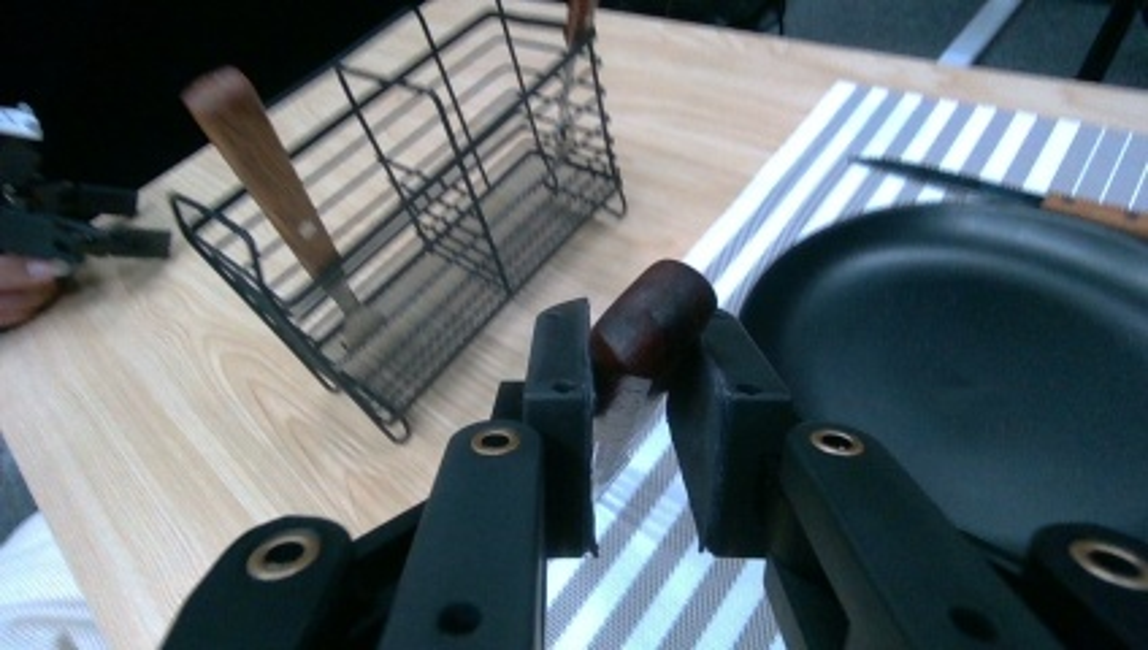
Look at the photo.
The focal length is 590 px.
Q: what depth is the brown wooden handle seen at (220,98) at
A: 0.15m
